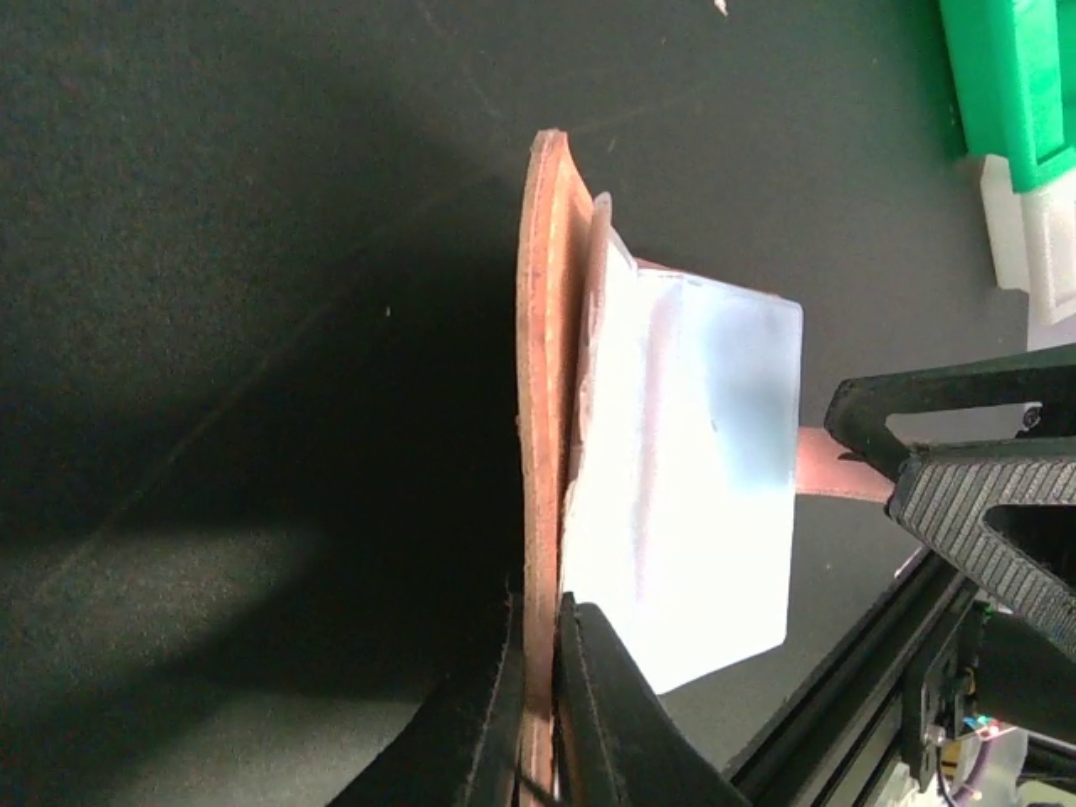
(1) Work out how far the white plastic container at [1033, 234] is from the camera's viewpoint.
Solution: 37.1cm
